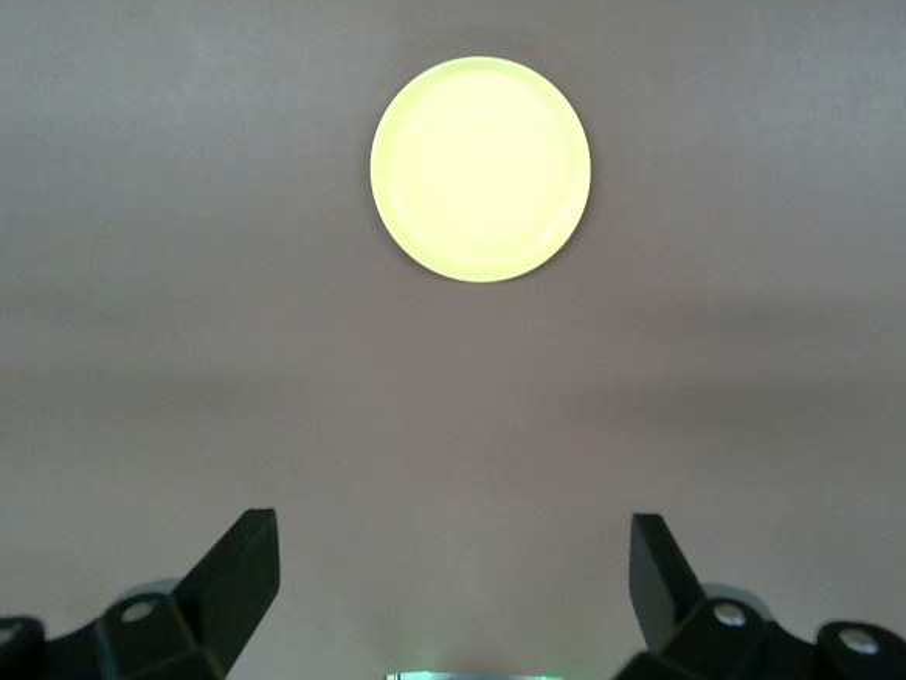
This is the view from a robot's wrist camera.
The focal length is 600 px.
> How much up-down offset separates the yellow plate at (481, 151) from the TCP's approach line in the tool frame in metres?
up by 0.153 meters
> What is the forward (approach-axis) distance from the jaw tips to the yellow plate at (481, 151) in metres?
~0.366 meters
